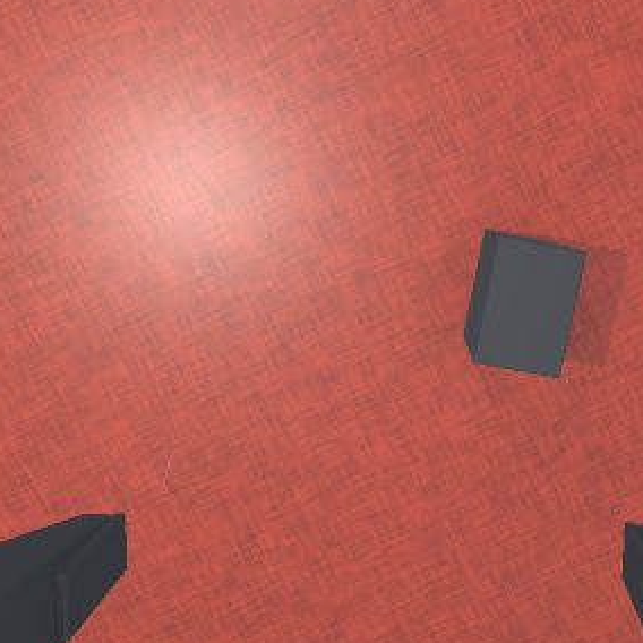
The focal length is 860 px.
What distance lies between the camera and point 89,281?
20.67 inches

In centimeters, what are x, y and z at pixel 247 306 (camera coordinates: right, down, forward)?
(-4.2, -0.9, 51.7)

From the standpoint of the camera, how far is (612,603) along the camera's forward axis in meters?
0.520

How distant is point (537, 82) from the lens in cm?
48.1

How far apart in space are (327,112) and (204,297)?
13.0 centimetres

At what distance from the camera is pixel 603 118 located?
1.573ft

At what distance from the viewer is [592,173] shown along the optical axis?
1.589 ft

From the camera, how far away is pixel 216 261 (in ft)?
1.691

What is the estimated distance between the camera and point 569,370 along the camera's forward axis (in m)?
0.502

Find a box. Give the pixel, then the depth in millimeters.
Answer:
(524, 304), 414 millimeters

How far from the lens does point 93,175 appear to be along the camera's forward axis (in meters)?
0.516

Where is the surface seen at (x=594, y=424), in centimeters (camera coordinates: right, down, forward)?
(16.6, 6.3, 50.5)
